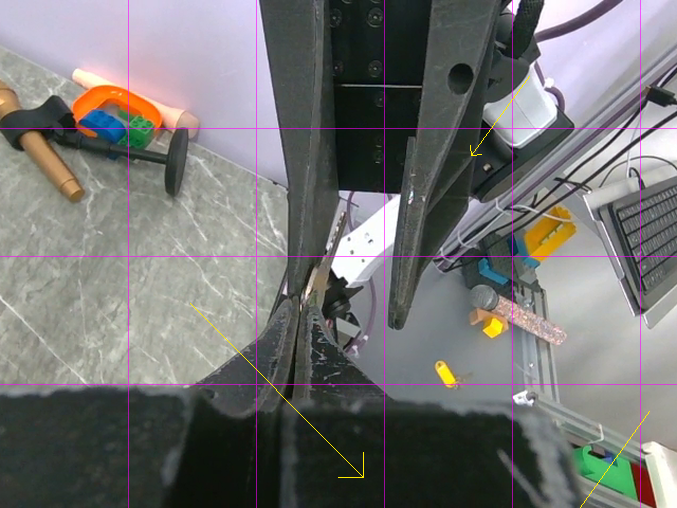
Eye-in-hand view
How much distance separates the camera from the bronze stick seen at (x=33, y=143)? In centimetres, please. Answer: 64.7 cm.
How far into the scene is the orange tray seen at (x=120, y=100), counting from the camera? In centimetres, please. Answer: 76.0 cm.
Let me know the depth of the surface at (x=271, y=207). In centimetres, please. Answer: 83.6 cm.
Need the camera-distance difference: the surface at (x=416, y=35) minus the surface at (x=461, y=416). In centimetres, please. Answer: 13.0 cm.
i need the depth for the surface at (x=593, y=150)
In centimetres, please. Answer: 72.3 cm.
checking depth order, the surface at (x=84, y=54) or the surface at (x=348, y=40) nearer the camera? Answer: The surface at (x=348, y=40).
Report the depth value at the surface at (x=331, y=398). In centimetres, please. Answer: 7.5 cm.
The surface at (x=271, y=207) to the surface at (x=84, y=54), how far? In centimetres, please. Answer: 42.4 cm.
